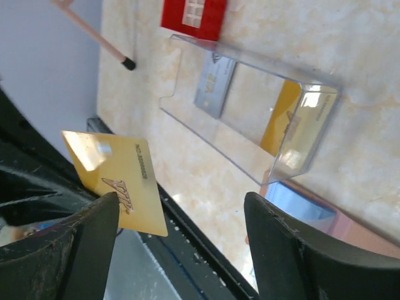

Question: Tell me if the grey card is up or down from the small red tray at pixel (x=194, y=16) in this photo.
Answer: down

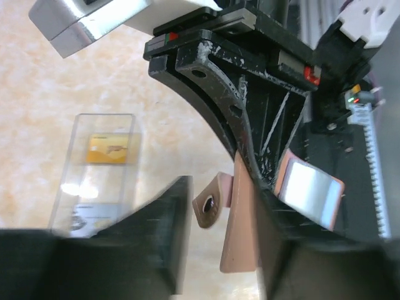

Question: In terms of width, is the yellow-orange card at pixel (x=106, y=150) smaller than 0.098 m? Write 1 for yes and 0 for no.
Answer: 1

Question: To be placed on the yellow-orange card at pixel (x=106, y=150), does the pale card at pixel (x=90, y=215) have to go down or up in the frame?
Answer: up

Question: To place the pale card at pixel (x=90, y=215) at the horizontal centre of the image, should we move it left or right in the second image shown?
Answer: right

